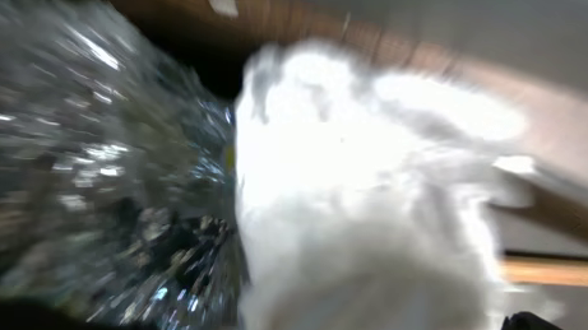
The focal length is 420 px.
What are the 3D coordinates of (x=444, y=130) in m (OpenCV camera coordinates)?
(0.040, -0.009, 0.108)

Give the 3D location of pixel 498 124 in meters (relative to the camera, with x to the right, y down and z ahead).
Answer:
(0.057, -0.012, 0.113)

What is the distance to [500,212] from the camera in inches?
4.58

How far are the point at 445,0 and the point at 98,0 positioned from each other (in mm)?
83

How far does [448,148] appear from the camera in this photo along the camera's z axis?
109mm

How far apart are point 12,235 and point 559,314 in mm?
159

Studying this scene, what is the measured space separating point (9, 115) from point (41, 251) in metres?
0.033

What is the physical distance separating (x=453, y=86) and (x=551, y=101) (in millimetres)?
31

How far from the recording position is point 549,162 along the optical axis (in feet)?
0.386

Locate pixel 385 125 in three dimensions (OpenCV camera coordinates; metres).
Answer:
(0.023, -0.010, 0.104)

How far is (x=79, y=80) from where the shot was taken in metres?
0.097

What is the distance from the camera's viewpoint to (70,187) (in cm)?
10.1

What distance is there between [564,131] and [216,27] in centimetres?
10.1

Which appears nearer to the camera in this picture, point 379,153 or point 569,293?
point 379,153

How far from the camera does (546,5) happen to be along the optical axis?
0.108m

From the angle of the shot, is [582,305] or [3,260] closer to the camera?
[3,260]

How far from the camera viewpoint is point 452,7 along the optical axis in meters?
0.105

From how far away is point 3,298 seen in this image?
10.5 cm

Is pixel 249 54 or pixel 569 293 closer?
pixel 249 54

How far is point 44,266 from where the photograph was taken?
103 mm

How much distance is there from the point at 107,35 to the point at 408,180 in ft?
0.255
